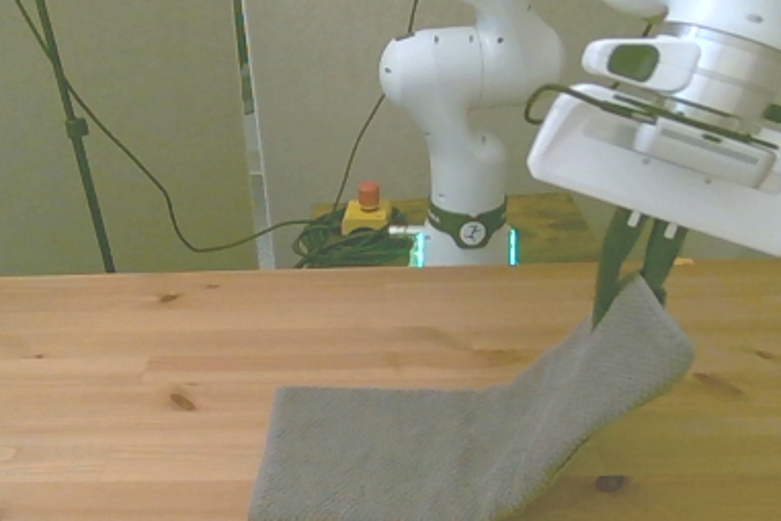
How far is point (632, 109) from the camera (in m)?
0.552
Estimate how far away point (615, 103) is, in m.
0.552
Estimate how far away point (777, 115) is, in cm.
55.0
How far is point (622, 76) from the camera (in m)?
0.538
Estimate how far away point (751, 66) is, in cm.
51.2
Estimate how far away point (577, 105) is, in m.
0.559
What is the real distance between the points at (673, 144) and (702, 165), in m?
0.024
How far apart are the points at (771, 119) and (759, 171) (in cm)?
3.6
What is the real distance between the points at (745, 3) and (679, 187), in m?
0.122
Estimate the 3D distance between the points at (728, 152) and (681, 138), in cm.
3.3
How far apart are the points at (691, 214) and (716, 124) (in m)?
0.063
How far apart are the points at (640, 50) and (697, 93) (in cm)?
4.7
